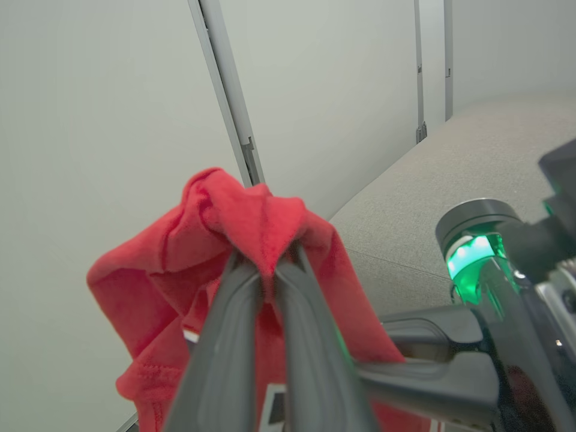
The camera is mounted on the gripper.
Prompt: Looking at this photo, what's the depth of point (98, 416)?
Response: Roughly 56.4 centimeters

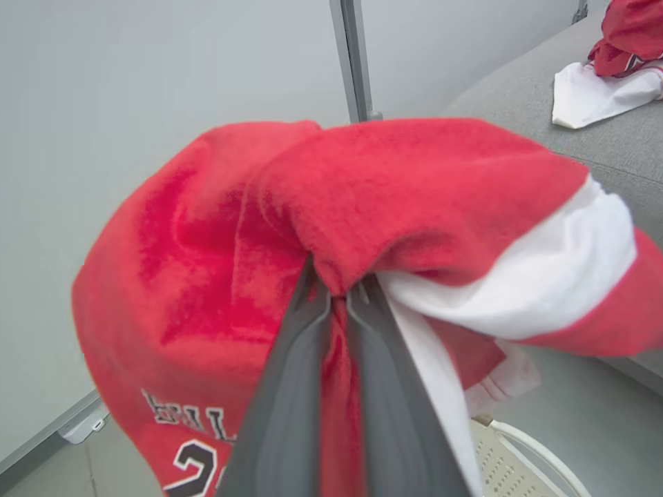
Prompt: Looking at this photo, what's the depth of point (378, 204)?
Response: Roughly 7.8 centimeters

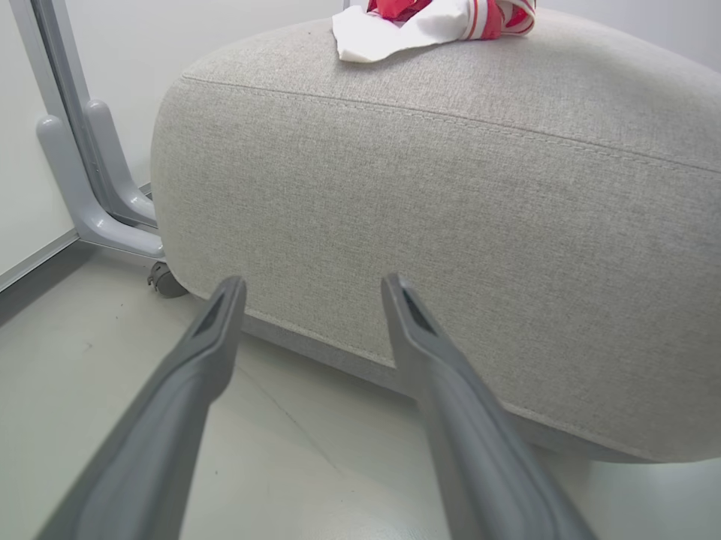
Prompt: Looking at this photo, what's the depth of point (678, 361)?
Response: Roughly 24.8 centimeters

